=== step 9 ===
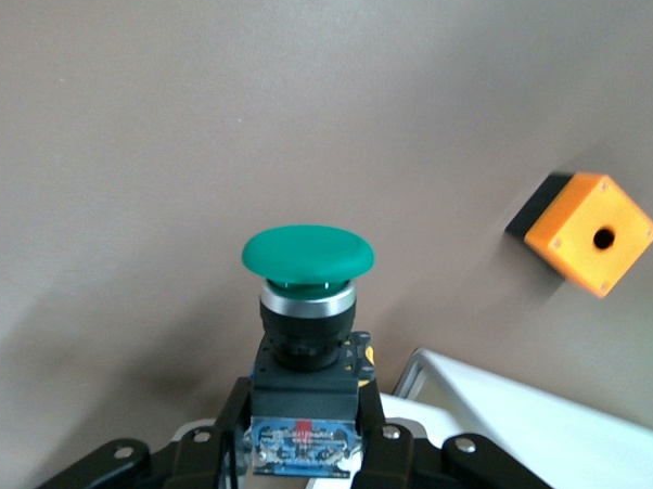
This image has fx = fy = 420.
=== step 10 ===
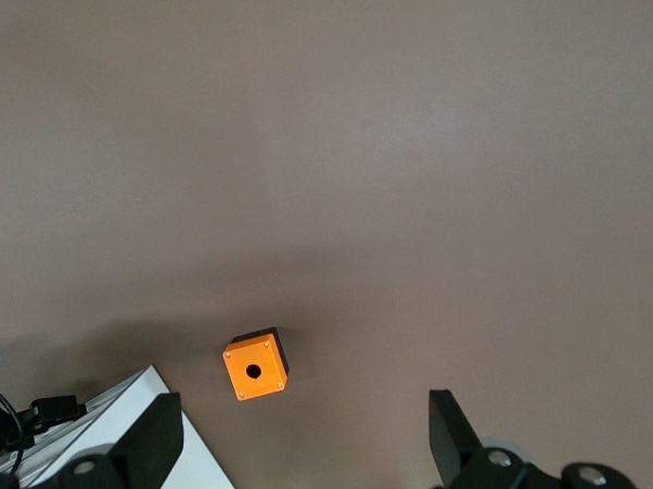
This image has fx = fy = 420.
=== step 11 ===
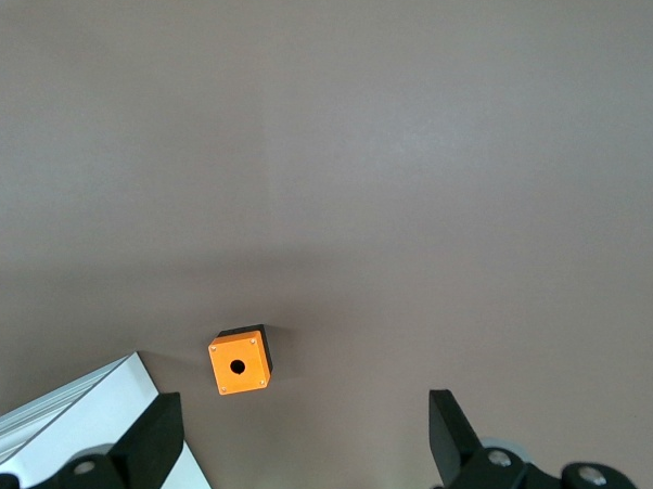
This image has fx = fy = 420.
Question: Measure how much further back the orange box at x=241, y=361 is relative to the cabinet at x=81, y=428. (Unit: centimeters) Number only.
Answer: 12.1

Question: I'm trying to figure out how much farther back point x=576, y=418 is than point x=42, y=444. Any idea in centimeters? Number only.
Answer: 22.3

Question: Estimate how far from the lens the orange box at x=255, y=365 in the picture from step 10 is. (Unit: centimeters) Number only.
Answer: 61.5

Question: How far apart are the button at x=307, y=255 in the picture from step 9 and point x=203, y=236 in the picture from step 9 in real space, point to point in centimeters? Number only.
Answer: 25.1

